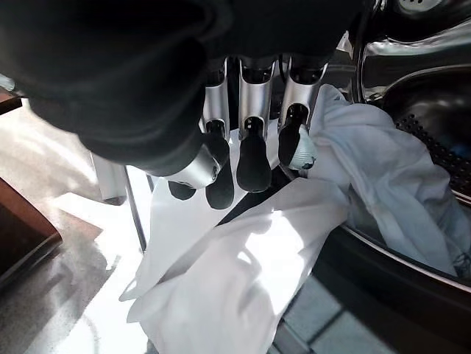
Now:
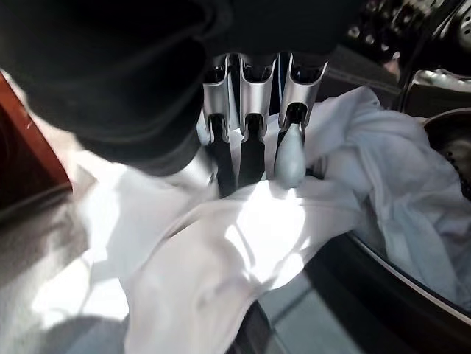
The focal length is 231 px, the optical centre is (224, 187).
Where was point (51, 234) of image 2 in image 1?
[53, 290]
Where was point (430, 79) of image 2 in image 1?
[379, 49]
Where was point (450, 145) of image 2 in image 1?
[411, 109]
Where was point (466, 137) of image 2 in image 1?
[423, 99]
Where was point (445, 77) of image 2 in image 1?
[392, 44]
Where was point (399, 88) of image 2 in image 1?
[355, 65]
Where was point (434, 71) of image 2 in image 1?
[382, 41]
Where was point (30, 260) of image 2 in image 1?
[39, 322]
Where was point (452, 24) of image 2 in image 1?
out of view
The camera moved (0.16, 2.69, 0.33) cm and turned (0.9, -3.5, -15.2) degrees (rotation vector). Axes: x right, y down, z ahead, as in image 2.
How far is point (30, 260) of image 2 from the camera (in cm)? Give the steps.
In image 1: (39, 322)
Lens distortion: small
Corrected for the turn = (39, 322) rotated by (-0.9, 3.5, 15.2) degrees = (32, 271)
Disparity in y = 271 - 260 = 11 px
Pixels from centre = 271 - 187 = 84 px
Depth = (focal length * move down - pixels from centre * move ahead) / disparity = (231 * 2.69 - 84 * 0.33) / 11 = (621.39 - 27.72) / 11 = 593.67 / 11 = 54.0 cm
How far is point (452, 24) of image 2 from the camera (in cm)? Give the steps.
In image 1: out of view, so can't triangulate
Depth ~ 31.8 cm
